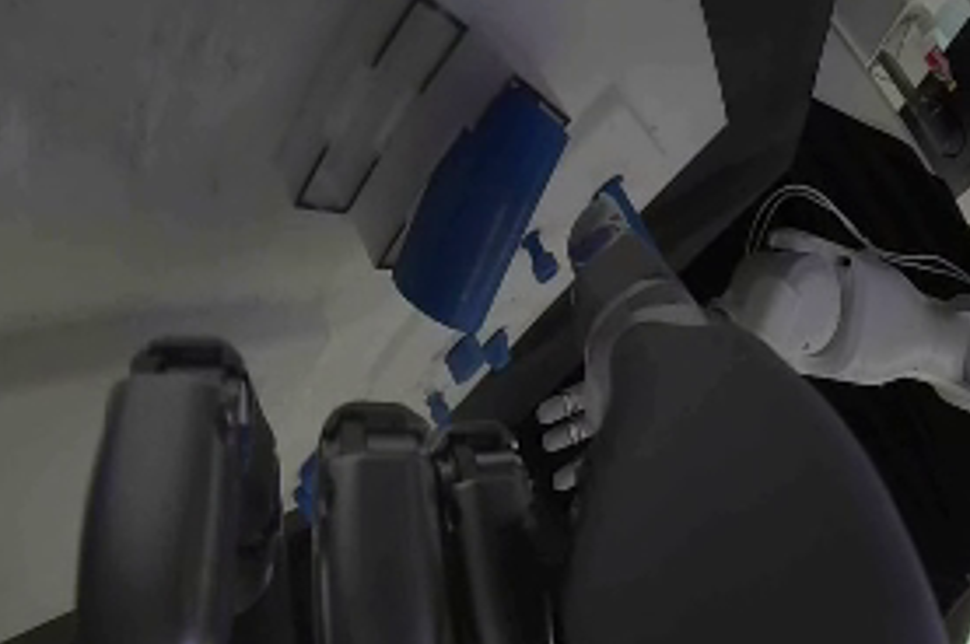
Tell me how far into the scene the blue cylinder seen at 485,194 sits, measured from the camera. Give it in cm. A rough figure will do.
Close to 13 centimetres.
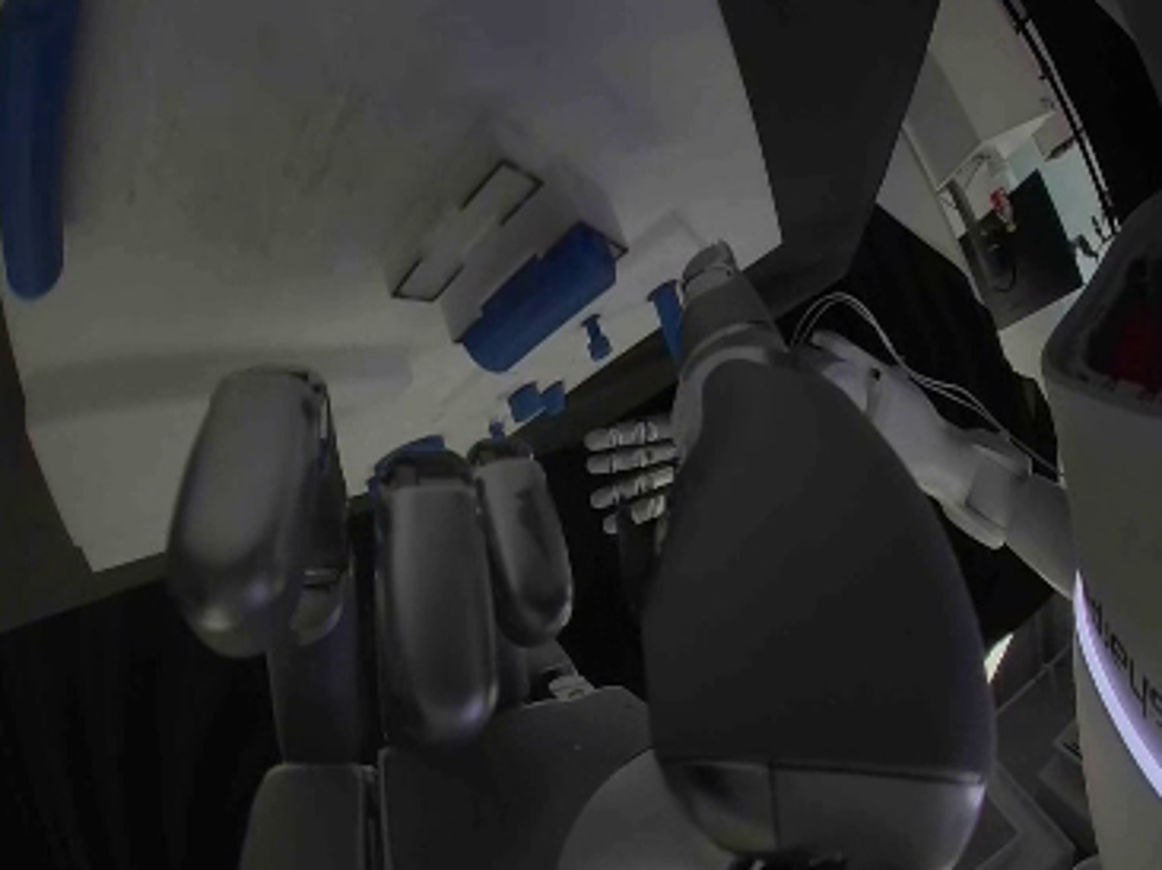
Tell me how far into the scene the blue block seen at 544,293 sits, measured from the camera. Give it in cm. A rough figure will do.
Close to 15 centimetres.
